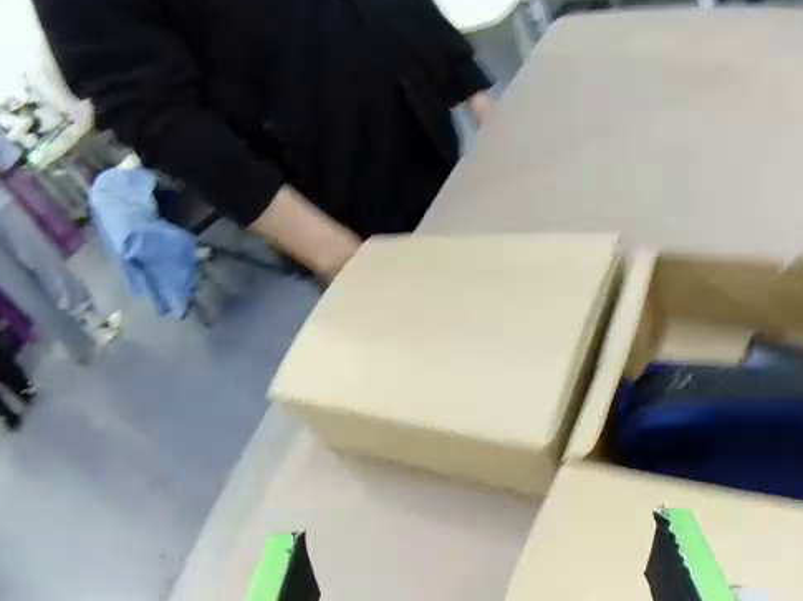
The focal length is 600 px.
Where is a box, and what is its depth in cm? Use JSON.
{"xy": [444, 351], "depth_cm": 41.3}
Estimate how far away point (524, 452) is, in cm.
35.8
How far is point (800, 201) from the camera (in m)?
0.491
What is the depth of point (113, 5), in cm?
43.0
